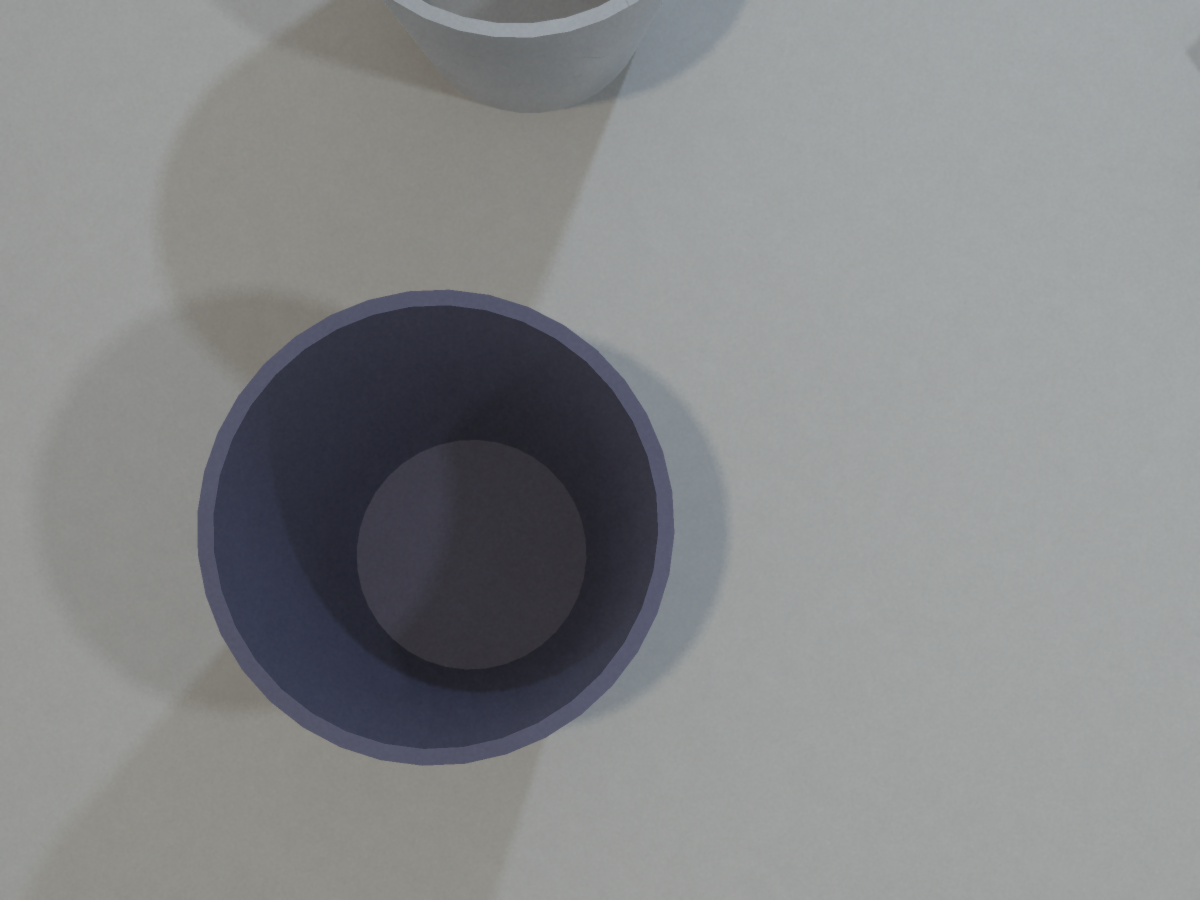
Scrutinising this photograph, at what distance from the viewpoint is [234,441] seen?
293mm

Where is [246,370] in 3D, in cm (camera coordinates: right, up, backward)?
(-8.8, 2.0, -39.0)

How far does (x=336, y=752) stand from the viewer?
0.378 metres

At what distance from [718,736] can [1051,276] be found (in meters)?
0.142

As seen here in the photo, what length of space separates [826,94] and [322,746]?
205 millimetres

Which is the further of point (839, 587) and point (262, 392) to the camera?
point (839, 587)

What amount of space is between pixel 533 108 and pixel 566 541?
0.356 feet

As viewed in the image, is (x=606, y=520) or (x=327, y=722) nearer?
(x=327, y=722)

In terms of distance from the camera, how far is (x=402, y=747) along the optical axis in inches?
11.21

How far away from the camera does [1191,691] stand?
382 millimetres

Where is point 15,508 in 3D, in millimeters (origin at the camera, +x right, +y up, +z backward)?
(-143, -14, -385)

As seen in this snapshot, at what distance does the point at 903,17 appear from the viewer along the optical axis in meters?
0.403

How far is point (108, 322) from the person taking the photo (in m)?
0.391

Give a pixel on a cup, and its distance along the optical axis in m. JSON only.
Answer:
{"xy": [435, 527], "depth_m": 0.381}

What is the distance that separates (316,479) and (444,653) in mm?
61

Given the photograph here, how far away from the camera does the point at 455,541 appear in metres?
0.381

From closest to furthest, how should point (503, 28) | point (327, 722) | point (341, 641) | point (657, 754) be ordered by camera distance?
point (327, 722), point (503, 28), point (341, 641), point (657, 754)

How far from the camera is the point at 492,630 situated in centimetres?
37.8
